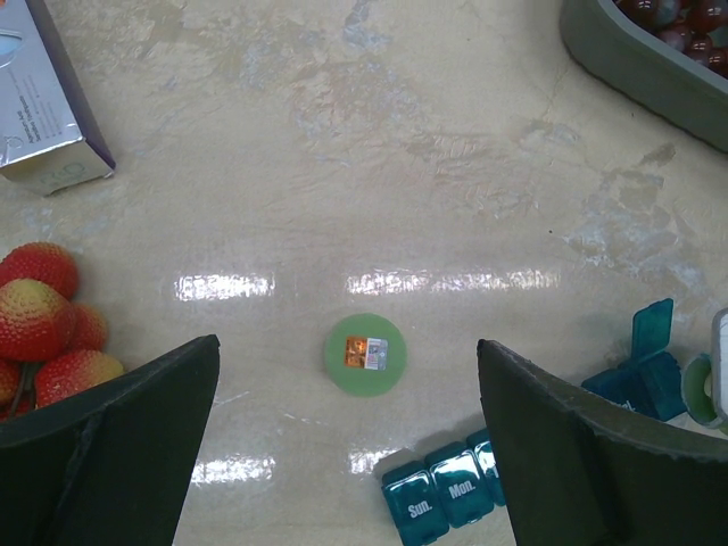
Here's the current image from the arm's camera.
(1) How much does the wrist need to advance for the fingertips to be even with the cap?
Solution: Approx. 5.9 cm
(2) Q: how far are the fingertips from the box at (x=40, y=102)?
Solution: Approx. 22.8 cm
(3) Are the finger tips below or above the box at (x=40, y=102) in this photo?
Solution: Below
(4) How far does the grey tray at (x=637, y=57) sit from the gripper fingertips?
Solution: Approx. 27.0 cm
